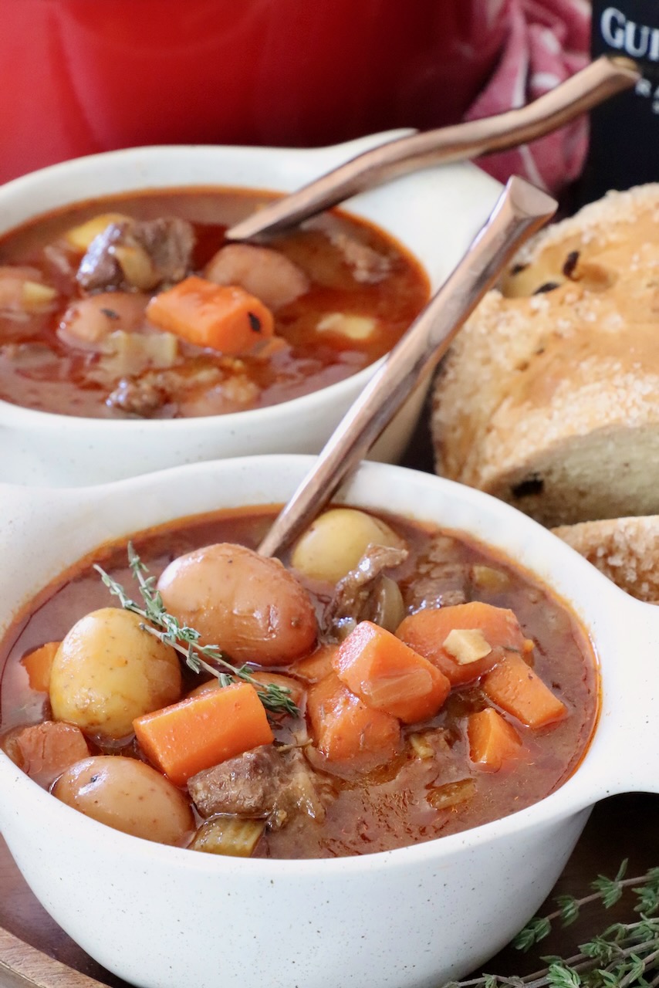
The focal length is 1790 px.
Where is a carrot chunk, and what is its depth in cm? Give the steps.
Location: (204, 730)
Edges: (143, 750), (265, 710)
Size in pixels = √((265 - 143)² + (750 - 710)²) = 128 px
Physical size ≈ 2.7 cm
Depth = focal length · physical size / size in pixels = 1790 · 2.7 / 128 = 37.8 cm
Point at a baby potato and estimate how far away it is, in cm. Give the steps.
Location: (241, 603)
Edges: (166, 568), (314, 641)
Size in pixels = √((314 - 166)² + (641 - 568)²) = 165 px
Physical size ≈ 3.8 cm
Depth = focal length · physical size / size in pixels = 1790 · 3.8 / 165 = 41.2 cm
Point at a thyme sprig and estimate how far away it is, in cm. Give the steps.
Location: (189, 637)
Edges: (94, 564), (298, 715)
Size in pixels = √((298 - 94)² + (715 - 564)²) = 254 px
Physical size ≈ 5.6 cm
Depth = focal length · physical size / size in pixels = 1790 · 5.6 / 254 = 39.5 cm
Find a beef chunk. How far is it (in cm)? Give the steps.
Location: (260, 786)
Edges: (187, 787), (320, 784)
Size in pixels = √((320 - 187)² + (787 - 784)²) = 133 px
Physical size ≈ 2.7 cm
Depth = focal length · physical size / size in pixels = 1790 · 2.7 / 133 = 36.3 cm
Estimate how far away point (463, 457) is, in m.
0.501
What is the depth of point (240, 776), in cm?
36.7
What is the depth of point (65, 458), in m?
0.474
